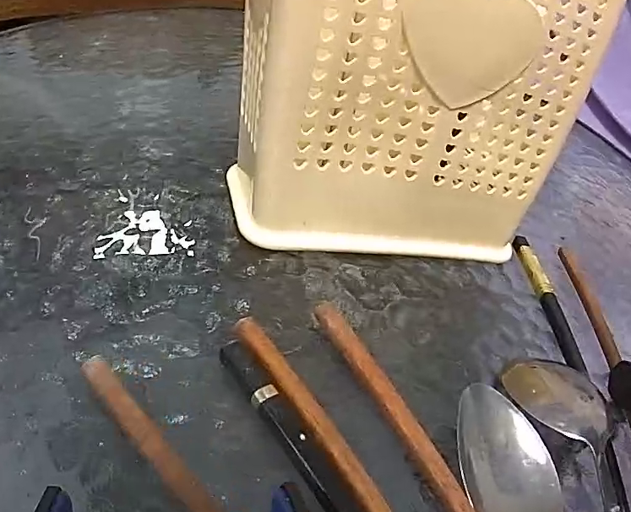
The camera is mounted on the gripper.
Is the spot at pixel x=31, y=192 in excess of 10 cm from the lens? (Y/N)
Y
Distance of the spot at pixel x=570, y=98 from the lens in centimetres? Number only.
18.6
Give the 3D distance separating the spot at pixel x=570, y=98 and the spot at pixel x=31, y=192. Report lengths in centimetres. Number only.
23.3
